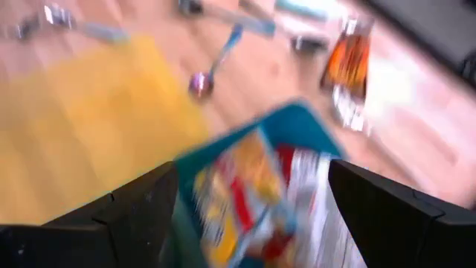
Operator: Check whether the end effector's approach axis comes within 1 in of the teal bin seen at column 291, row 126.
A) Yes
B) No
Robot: B) No
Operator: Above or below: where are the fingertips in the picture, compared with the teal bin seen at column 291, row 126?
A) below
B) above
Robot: A) below
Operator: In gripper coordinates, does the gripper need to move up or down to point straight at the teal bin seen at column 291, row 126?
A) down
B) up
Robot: A) down
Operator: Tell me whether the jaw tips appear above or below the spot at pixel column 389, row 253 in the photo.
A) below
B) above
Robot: B) above
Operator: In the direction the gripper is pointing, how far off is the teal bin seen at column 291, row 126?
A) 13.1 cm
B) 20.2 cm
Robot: B) 20.2 cm
